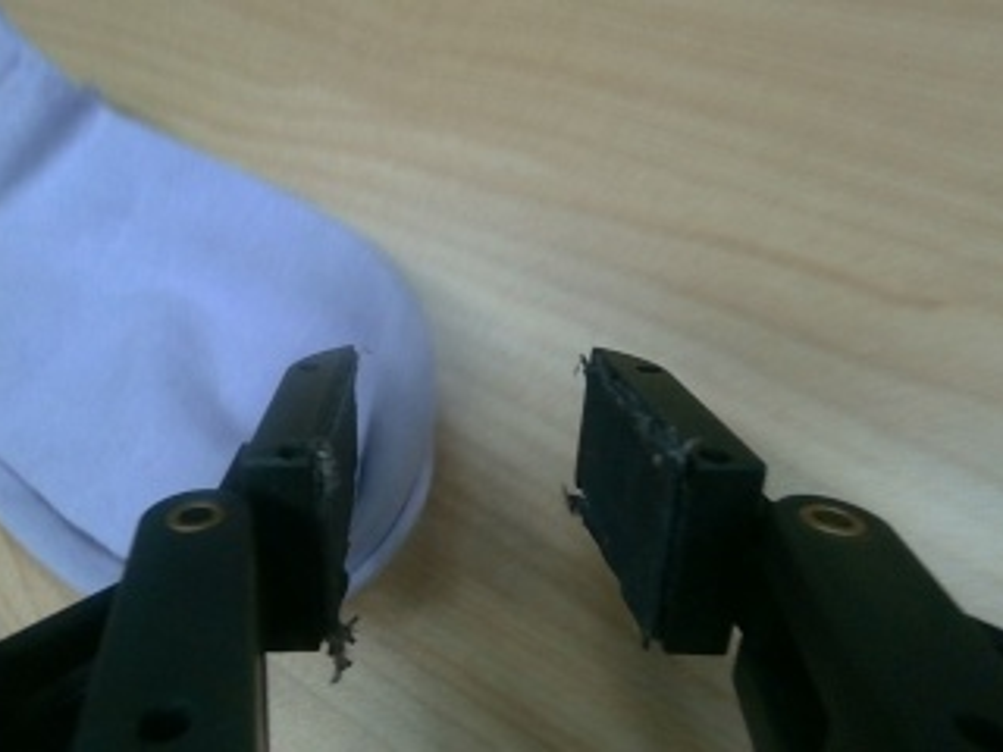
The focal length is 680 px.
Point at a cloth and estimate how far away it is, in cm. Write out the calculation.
Pixel: (83, 289)
Opposite edges: (16, 537), (246, 175)
Size in pixels = sqrt((246 - 16)^2 + (537 - 175)^2) = 429 px
Real size: about 9.3 cm
Distance = focal length * real size / size in pixels = 680 * 9.3 / 429 = 14.7 cm
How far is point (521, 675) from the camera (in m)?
0.115
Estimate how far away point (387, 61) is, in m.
0.177
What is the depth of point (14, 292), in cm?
16.6
